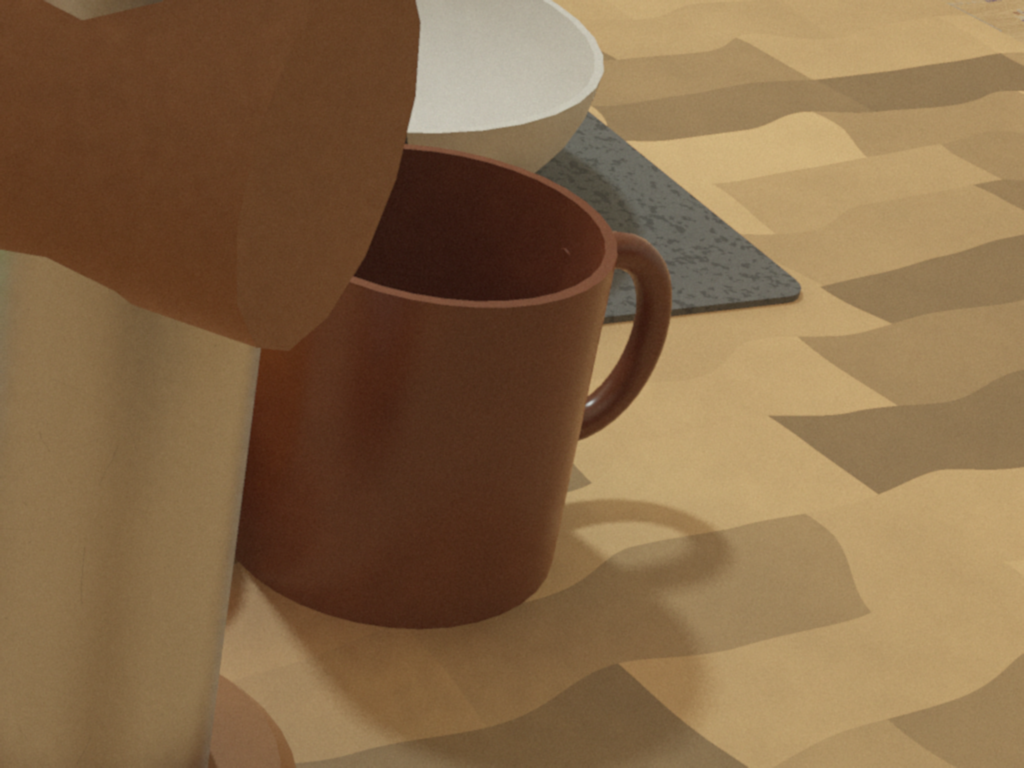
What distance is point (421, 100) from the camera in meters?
0.80

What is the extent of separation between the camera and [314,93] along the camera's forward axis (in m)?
0.34

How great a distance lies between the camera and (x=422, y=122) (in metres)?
0.80

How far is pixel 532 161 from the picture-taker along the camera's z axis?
2.308 feet

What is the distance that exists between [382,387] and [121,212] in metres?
0.18

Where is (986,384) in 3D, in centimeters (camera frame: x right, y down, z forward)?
(15.5, 0.0, 71.4)

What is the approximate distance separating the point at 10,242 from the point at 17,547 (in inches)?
2.29

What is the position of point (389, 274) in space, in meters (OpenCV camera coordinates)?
(-0.033, -0.030, 0.590)

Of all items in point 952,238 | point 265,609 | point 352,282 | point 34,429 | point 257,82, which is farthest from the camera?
point 952,238

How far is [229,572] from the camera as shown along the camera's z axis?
40.3 centimetres

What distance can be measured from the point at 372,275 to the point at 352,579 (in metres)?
0.09

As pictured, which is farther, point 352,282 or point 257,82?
point 352,282

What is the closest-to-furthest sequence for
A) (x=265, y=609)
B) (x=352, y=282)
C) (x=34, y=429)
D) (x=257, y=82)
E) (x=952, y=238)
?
1. (x=257, y=82)
2. (x=34, y=429)
3. (x=352, y=282)
4. (x=265, y=609)
5. (x=952, y=238)

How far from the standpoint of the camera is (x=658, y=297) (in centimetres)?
58.8

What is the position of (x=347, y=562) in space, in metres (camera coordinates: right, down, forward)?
(-0.040, 0.044, 0.535)

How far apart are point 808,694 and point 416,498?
11.2cm

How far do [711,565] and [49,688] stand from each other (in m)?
0.24

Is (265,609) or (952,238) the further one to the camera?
(952,238)

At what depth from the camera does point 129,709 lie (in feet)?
1.30

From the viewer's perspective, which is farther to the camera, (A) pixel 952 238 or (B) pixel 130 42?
(A) pixel 952 238

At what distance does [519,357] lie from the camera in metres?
0.51

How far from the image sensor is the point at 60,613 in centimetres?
38.2

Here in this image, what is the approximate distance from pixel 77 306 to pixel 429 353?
0.16m
